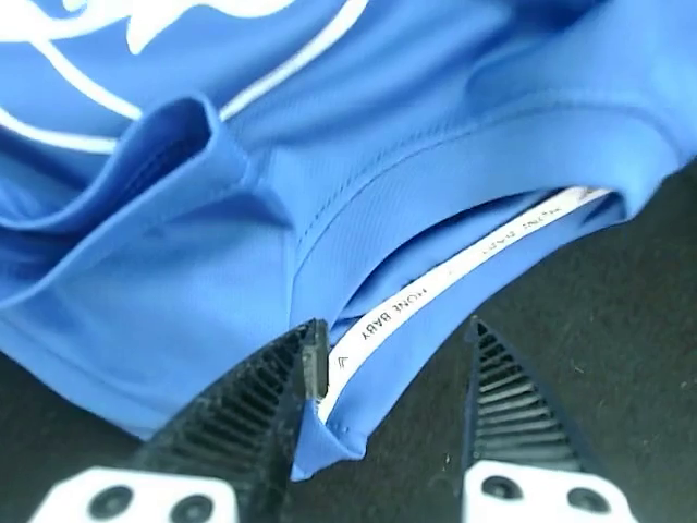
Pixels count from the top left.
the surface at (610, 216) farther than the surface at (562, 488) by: 8.7 cm
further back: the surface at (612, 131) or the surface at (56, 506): the surface at (612, 131)
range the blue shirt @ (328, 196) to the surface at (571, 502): 10.3 cm
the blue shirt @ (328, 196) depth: 15.2 cm
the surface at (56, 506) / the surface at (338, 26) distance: 13.2 cm
